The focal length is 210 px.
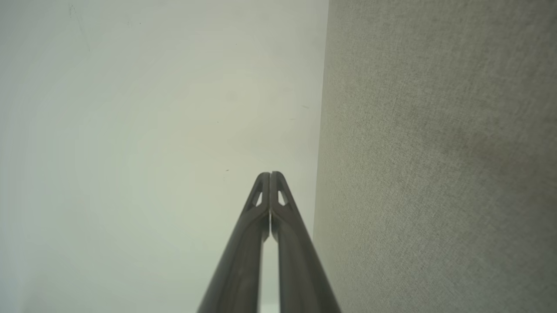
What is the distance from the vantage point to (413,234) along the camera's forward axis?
0.529 feet

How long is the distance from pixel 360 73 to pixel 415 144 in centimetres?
11.8

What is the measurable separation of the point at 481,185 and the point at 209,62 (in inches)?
18.16

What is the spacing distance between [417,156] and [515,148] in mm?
61

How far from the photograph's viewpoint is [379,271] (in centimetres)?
21.2

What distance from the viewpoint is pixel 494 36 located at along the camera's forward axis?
0.317 feet

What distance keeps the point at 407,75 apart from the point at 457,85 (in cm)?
4.5

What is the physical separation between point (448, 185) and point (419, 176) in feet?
0.08

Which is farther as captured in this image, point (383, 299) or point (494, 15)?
point (383, 299)

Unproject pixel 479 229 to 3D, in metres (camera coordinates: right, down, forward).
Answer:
(0.108, 0.031, 0.112)

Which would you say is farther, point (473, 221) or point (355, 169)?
point (355, 169)

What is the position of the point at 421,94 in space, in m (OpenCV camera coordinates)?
(0.098, -0.054, 0.146)

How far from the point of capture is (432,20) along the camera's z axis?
0.430 feet

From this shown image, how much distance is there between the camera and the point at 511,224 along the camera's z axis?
0.316 ft

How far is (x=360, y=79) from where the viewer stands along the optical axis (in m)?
0.24

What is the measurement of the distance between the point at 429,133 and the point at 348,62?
0.17m

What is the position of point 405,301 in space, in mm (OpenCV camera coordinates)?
(104, 105, 171)

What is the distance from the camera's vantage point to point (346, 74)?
10.85 inches

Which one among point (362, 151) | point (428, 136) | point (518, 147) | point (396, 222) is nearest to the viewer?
point (518, 147)

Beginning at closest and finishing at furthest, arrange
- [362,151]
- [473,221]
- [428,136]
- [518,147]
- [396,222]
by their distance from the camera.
[518,147] → [473,221] → [428,136] → [396,222] → [362,151]

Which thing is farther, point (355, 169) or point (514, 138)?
point (355, 169)

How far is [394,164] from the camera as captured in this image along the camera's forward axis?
0.18 metres

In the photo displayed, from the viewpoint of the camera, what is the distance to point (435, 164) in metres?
0.14
